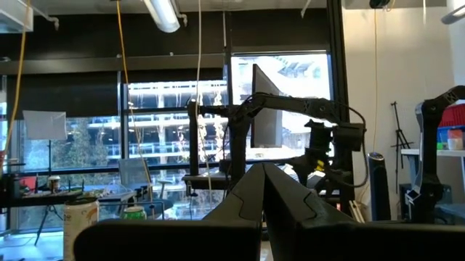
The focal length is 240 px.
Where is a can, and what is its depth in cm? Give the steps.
Location: (134, 213)
Edge pixels: (123, 212), (145, 212)
Size in pixels = 145 − 123 = 22 px
Actual size ≈ 6.1 cm
Distance from the camera = focal length × actual size ÷ size in pixels = 240 × 6.1 ÷ 22 = 66.5 cm
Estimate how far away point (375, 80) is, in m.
3.383
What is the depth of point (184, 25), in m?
3.370
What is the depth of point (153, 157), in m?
3.313
